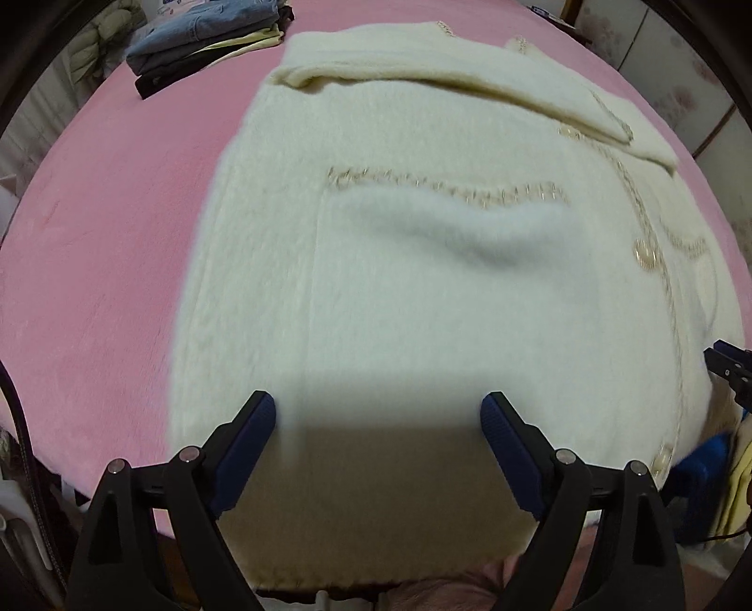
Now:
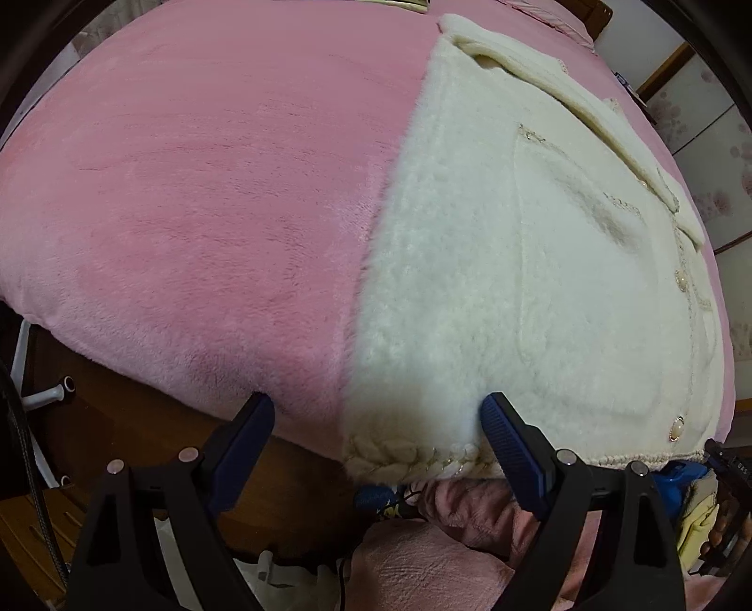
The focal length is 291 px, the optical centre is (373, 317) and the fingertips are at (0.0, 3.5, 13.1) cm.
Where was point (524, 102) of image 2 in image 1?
[345, 125]
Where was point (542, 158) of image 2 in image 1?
[355, 208]
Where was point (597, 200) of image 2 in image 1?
[448, 230]
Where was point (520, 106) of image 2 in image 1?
[337, 137]
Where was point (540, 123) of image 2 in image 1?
[365, 146]
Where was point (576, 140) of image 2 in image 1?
[431, 132]
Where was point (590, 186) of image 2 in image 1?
[437, 210]
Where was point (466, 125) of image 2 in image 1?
[243, 233]
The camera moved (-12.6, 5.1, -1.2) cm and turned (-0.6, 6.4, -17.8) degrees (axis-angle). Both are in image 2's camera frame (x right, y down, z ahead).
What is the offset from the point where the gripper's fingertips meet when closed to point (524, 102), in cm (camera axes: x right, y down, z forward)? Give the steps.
In image 1: (345, 125)
Lens distortion: too large to triangulate
Depth ≈ 17.1 cm
Right of the camera ≈ 12.9 cm
Down from the camera ≈ -18.4 cm
Offset = (right, down, depth) - fingertips = (12.9, -18.4, 17.1) - (0.0, 3.5, 13.1) = (12.9, -21.9, 4.0) cm
Between the fingers? no
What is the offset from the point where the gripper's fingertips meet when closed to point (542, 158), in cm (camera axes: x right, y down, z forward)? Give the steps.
In image 1: (355, 208)
Lens distortion: too large to triangulate
Depth ≈ 14.8 cm
Right of the camera ≈ 11.3 cm
Down from the camera ≈ -10.7 cm
Offset = (right, down, depth) - fingertips = (11.3, -10.7, 14.8) - (0.0, 3.5, 13.1) = (11.3, -14.2, 1.7) cm
Between the fingers? no
